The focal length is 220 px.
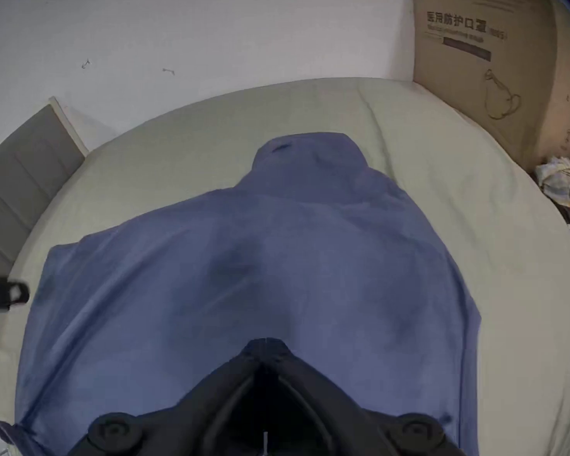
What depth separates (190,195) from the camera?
30.3 cm

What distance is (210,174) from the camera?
331 millimetres

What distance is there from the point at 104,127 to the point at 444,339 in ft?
4.049

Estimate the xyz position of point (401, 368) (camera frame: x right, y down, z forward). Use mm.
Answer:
(90, 101, 127)

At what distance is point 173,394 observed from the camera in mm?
125

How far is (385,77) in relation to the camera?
668 millimetres

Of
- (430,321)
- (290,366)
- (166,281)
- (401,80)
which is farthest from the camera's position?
(401,80)

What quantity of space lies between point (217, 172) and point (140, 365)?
285 millimetres

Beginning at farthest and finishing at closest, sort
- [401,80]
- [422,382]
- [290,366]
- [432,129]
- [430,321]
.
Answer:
[401,80], [432,129], [430,321], [422,382], [290,366]

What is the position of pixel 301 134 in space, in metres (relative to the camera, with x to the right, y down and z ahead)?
(0.029, -0.156, 0.347)

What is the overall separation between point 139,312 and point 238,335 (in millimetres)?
106

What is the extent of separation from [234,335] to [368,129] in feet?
1.284

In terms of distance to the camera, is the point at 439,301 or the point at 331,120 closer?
the point at 439,301

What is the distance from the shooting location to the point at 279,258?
0.622 feet

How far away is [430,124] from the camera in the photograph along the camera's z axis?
37.9cm

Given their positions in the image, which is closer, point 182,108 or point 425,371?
point 425,371

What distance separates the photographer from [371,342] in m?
0.143

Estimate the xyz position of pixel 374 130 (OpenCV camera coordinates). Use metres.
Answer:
(0.166, -0.182, 0.364)

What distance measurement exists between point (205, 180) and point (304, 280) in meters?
0.233

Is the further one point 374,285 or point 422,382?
point 374,285

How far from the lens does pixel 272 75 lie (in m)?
0.678

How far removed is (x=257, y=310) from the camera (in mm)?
166

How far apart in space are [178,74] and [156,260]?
0.784 meters
